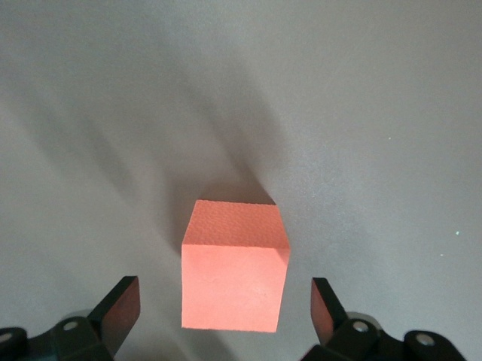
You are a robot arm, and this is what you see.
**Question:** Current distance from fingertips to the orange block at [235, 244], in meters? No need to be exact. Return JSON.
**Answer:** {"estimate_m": 0.03}

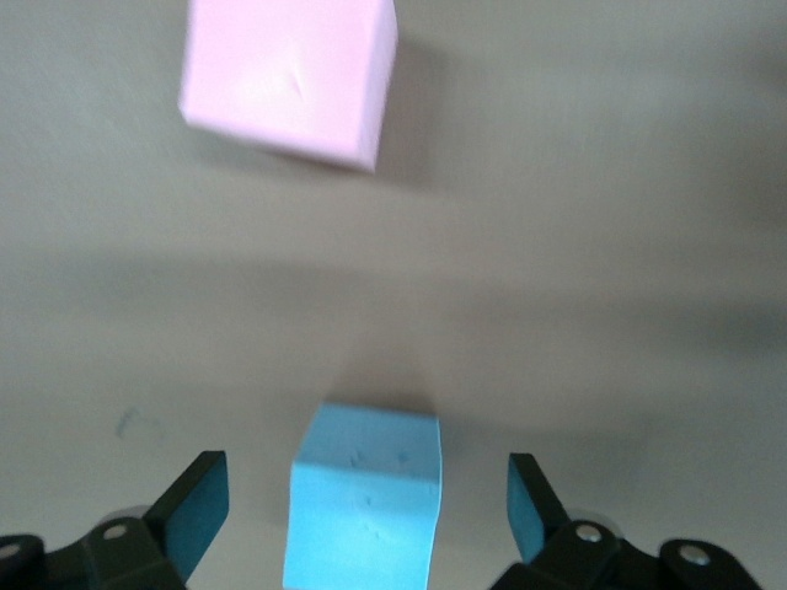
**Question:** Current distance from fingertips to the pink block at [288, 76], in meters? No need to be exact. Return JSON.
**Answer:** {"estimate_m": 0.14}

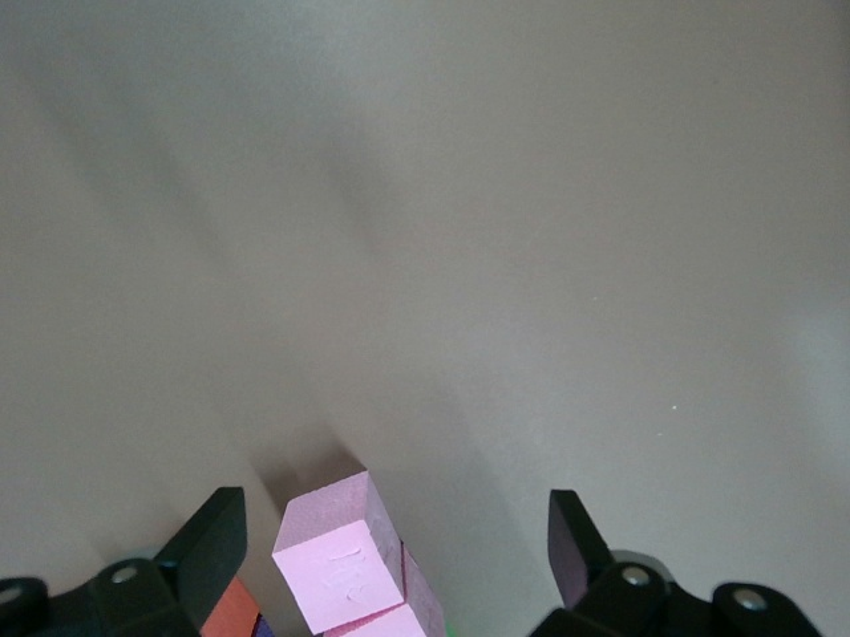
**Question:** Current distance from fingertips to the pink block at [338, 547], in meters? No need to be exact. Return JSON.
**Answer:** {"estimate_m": 0.16}

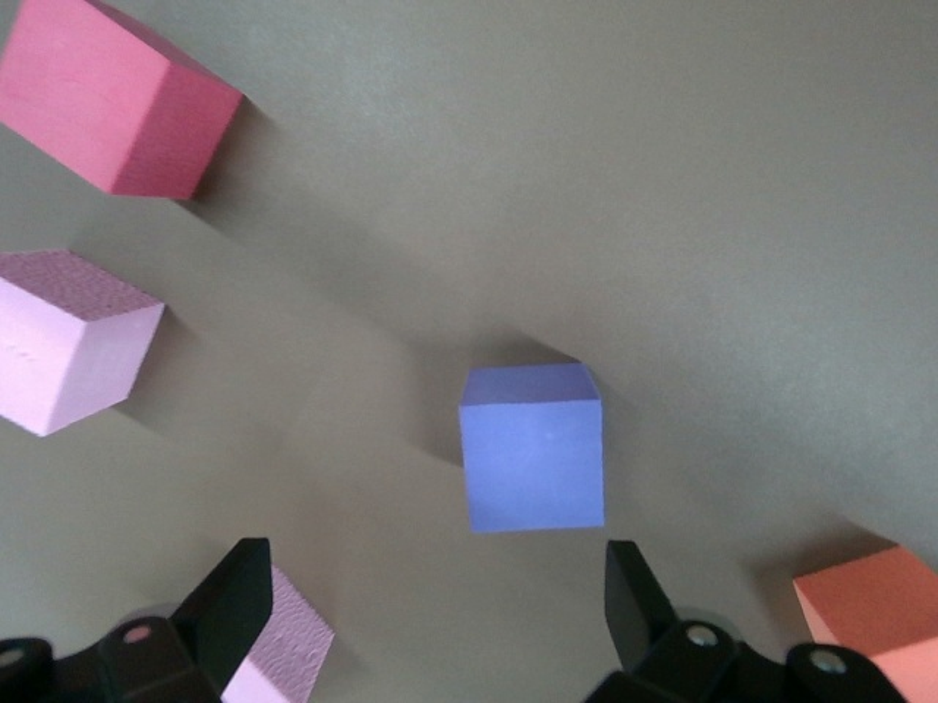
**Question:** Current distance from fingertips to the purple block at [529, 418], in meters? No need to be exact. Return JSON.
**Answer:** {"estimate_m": 0.09}

